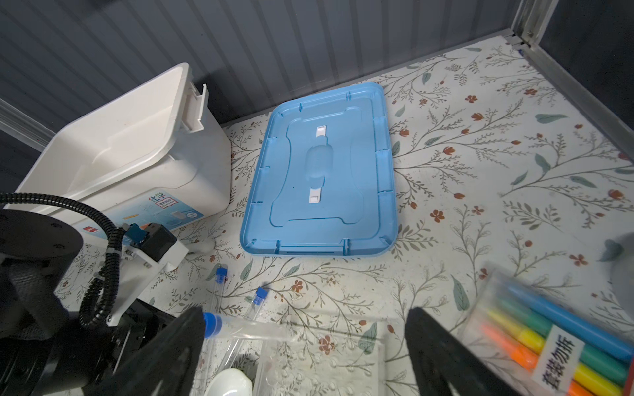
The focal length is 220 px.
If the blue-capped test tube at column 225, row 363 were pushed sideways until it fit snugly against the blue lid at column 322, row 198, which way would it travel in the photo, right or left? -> right
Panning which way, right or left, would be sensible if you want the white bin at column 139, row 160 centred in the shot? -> left
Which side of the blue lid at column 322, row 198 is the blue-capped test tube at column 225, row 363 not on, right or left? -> right
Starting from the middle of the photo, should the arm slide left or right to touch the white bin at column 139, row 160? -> left
